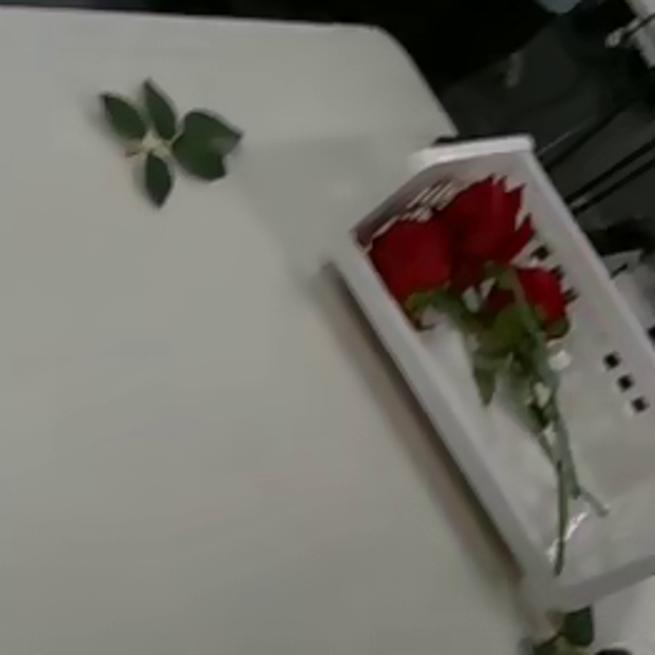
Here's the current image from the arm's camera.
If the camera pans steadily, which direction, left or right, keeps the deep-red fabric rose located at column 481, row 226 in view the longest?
right
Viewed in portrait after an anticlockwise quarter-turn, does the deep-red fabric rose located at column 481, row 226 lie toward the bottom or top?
top
